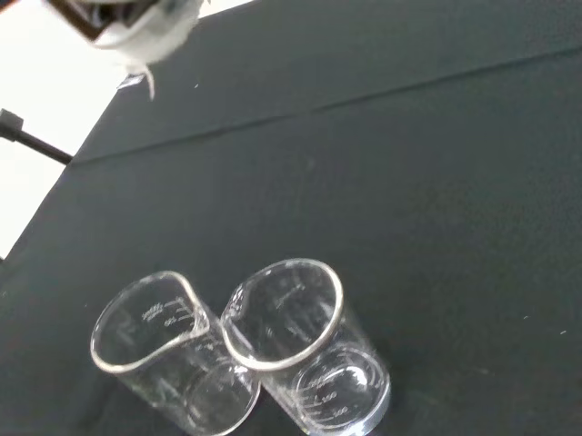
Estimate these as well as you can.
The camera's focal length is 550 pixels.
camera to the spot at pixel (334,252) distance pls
Approximately 43.0 cm.

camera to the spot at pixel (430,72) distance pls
Approximately 54.3 cm.

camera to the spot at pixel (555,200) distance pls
Approximately 38.3 cm.

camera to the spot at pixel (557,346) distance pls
Approximately 31.4 cm.

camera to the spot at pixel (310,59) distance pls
Approximately 65.4 cm.

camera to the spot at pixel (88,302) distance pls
Approximately 51.0 cm.

